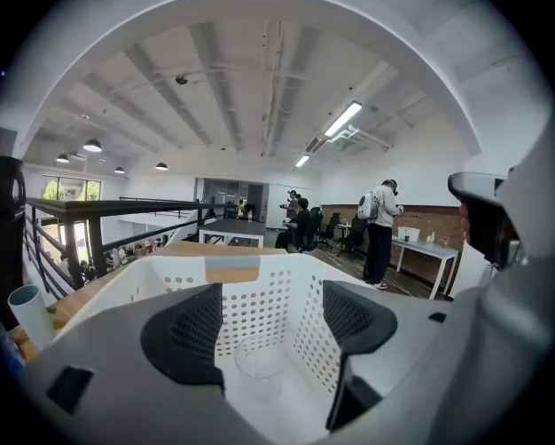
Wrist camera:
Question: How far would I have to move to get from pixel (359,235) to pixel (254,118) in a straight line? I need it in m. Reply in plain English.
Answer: Around 4.50 m.

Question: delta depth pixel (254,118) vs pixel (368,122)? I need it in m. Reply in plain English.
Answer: I'd say 1.03 m.

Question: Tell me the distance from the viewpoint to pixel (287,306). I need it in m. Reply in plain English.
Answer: 0.23 m, roughly.

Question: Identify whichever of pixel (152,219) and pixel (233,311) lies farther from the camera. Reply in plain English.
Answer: Pixel (152,219) is the farther one.

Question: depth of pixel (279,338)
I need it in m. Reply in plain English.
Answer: Its depth is about 0.23 m.

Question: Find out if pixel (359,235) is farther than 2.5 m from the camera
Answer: Yes.

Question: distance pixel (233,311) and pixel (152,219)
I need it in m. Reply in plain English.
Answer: ~8.26 m

